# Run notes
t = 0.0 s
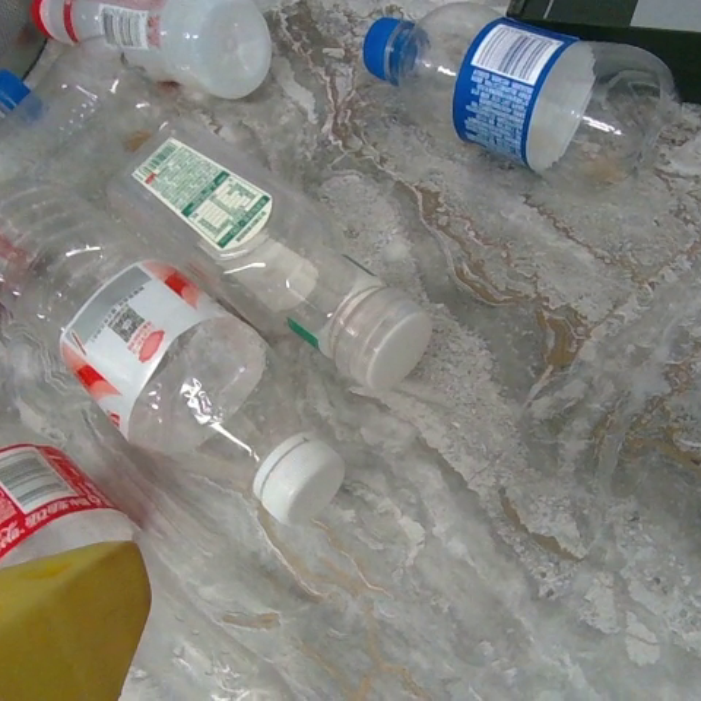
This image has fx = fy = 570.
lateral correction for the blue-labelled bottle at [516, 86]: Right.
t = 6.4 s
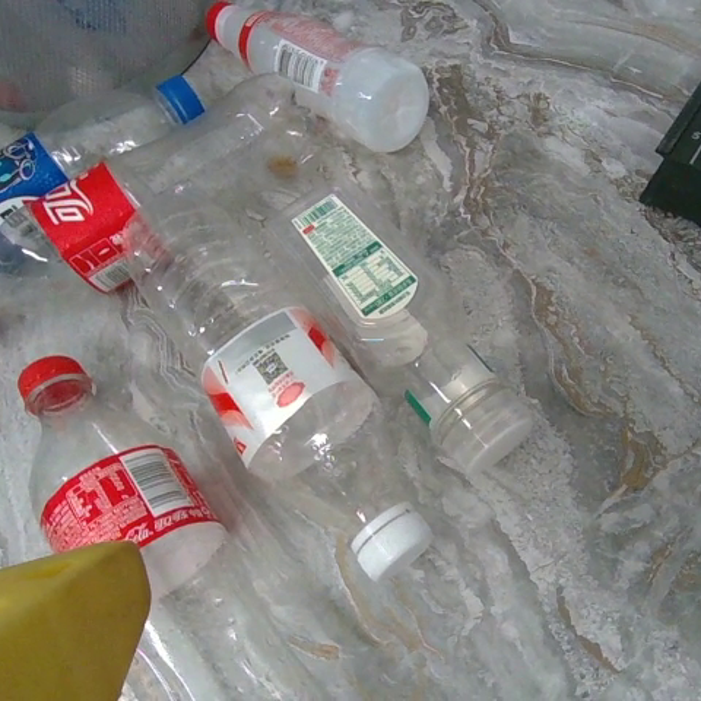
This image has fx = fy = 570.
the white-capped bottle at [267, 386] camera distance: 24.5 cm.
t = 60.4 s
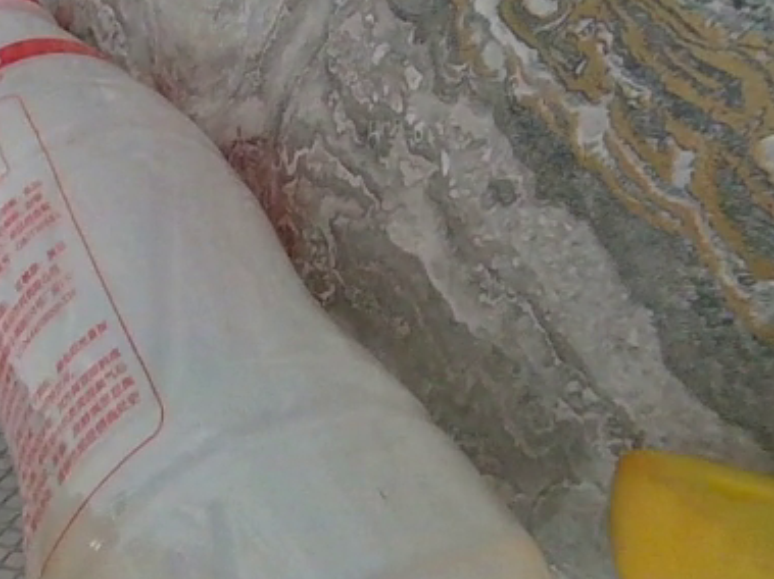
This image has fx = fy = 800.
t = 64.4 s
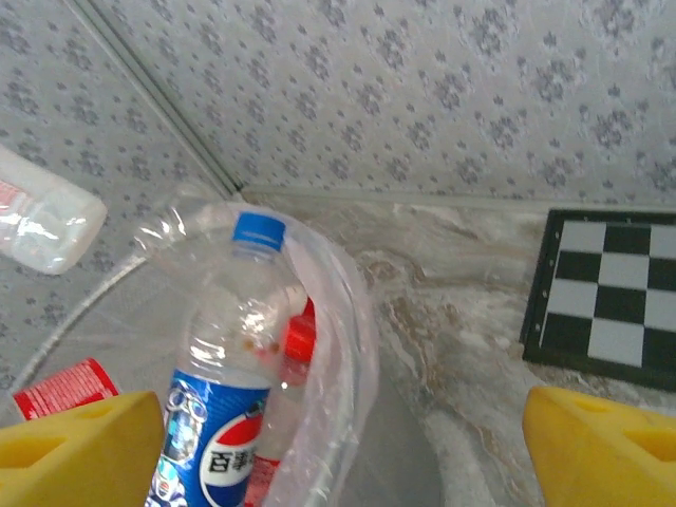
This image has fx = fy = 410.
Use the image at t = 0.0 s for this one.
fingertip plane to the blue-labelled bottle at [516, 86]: 19.7 cm.
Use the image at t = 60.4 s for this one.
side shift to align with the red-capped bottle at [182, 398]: 1.2 cm left.
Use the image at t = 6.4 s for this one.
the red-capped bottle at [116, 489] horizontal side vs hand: Left.
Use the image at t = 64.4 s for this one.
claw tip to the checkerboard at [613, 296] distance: 40.2 cm.
